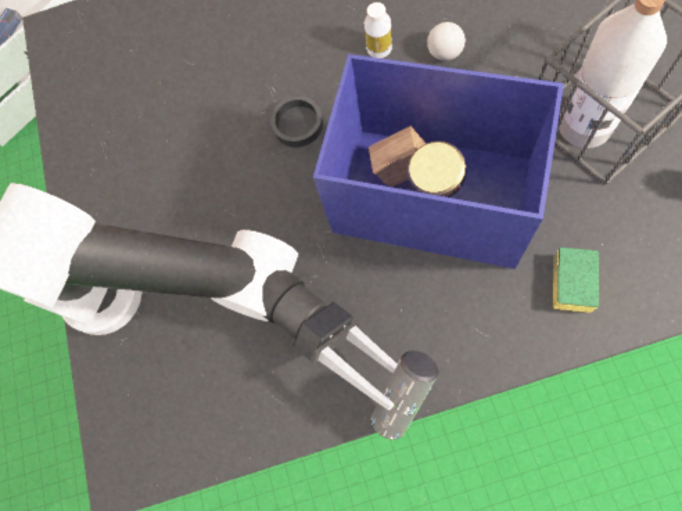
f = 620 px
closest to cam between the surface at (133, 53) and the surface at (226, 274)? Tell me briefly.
Should be the surface at (226, 274).
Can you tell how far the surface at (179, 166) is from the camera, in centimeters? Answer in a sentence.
It's roughly 110.6 centimeters from the lens.
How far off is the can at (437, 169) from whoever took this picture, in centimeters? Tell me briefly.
Roughly 91.5 centimeters from the viewpoint.
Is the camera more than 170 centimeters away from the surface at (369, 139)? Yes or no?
no
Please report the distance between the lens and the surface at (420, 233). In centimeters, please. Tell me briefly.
Looks like 93.3 centimeters.
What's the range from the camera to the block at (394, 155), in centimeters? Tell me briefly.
96.9 centimeters from the camera.
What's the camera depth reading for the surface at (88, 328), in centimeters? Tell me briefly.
Roughly 99.2 centimeters from the viewpoint.
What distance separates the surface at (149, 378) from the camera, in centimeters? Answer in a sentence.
That's 99.3 centimeters.
